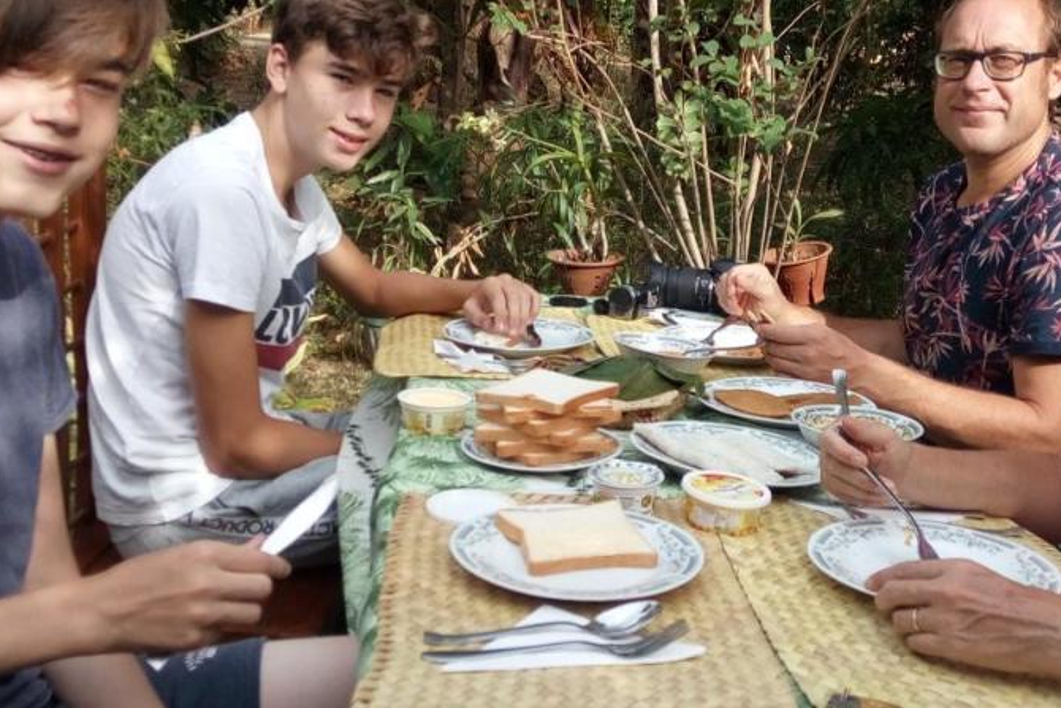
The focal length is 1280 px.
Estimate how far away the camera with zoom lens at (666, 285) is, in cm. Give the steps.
Endpoints: (596, 308), (721, 305)
Real size ≈ 26.5 cm
Apparent size = √((721 − 596)² + (308 − 305)²) = 125 px
Distance from the camera = focal length × real size ÷ apparent size = 1280 × 26.5 ÷ 125 = 271.4 cm
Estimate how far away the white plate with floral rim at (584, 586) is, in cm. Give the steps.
Endpoints: (452, 560), (704, 554)
Real size ≈ 26.3 cm
Apparent size = √((704 − 452)² + (560 − 554)²) = 252 px
Distance from the camera = focal length × real size ÷ apparent size = 1280 × 26.3 ÷ 252 = 133.6 cm
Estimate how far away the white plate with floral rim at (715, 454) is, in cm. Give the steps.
Endpoints: (632, 431), (820, 470)
Real size ≈ 27.1 cm
Apparent size = √((820 − 632)² + (470 − 431)²) = 192 px
Distance from the camera = focal length × real size ÷ apparent size = 1280 × 27.1 ÷ 192 = 180.7 cm
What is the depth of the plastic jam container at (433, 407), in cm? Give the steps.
Endpoints: (396, 400), (471, 400)
Real size ≈ 10.7 cm
Apparent size = 471 − 396 = 75 px
Distance from the camera = focal length × real size ÷ apparent size = 1280 × 10.7 ÷ 75 = 182.6 cm
